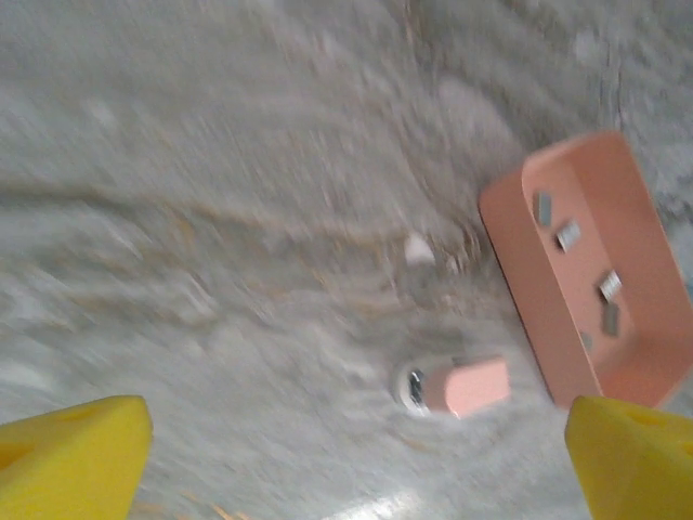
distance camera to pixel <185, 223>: 20.1 centimetres
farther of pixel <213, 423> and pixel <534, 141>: pixel <534, 141>
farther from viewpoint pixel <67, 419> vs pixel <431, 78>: pixel <431, 78>
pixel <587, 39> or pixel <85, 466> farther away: pixel <587, 39>
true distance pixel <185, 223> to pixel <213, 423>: 9.3 centimetres
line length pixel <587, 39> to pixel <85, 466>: 47.9 centimetres
